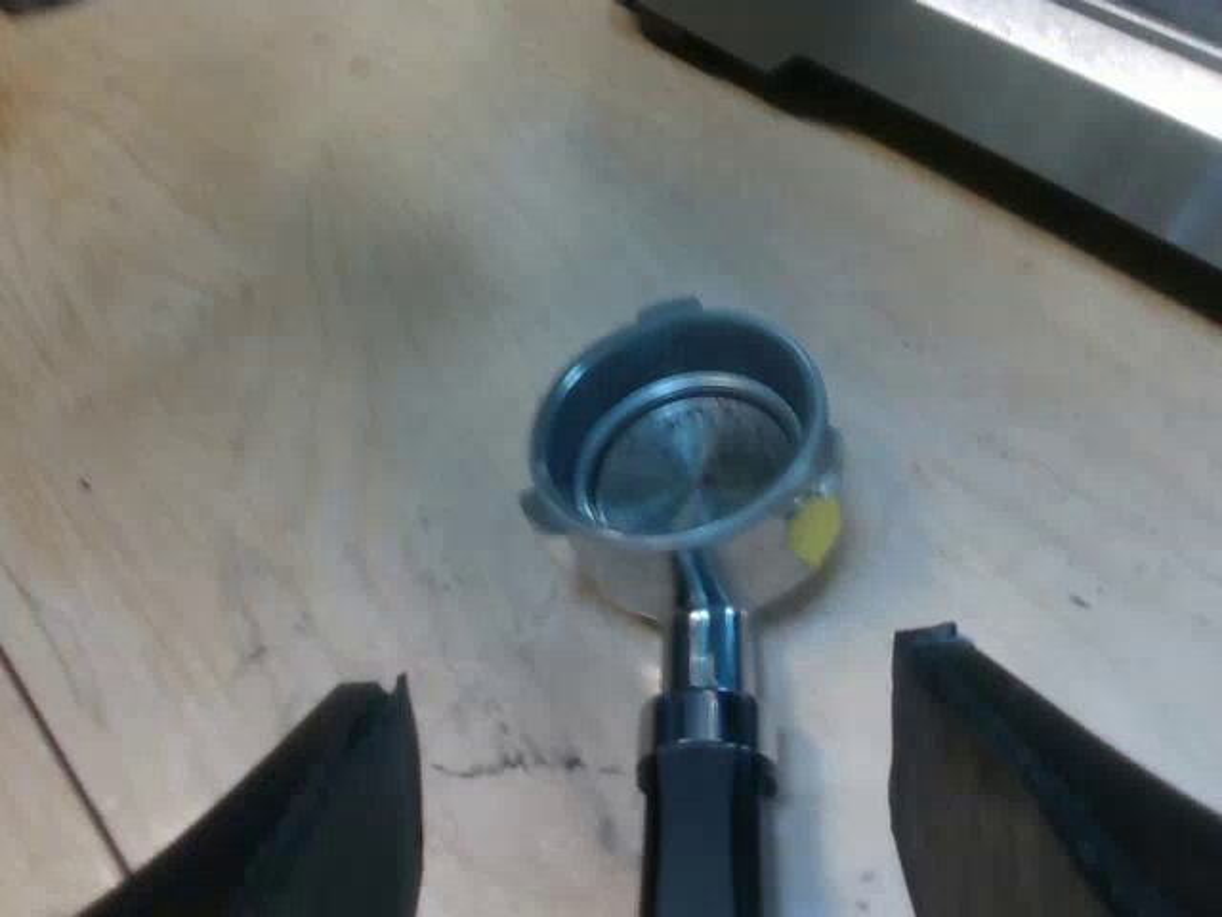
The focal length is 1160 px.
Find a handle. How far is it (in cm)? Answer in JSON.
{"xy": [707, 788], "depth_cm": 20.1}
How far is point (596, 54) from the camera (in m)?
0.348
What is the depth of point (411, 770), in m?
0.122
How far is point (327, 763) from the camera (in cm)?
9.9
